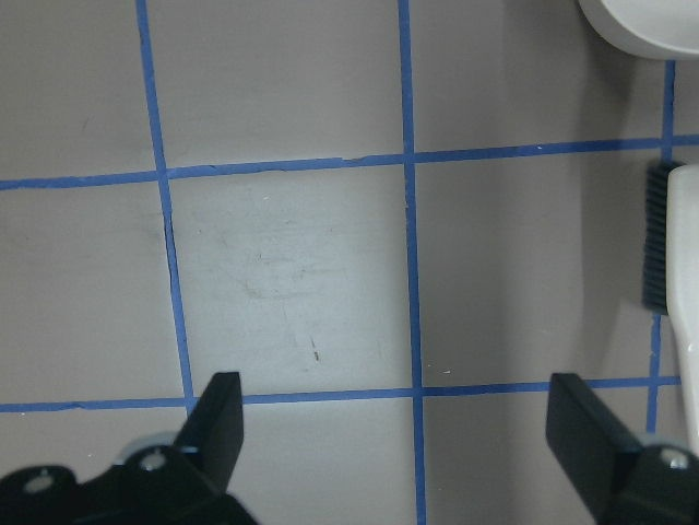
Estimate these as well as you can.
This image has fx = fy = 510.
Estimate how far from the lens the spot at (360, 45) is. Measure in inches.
18.3 in
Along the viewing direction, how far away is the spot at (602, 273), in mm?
497 mm
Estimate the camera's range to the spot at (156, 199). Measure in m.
0.495 m
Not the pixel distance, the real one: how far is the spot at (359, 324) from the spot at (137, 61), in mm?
325 mm
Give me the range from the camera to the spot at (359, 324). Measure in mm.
512 mm
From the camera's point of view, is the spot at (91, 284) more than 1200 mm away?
no
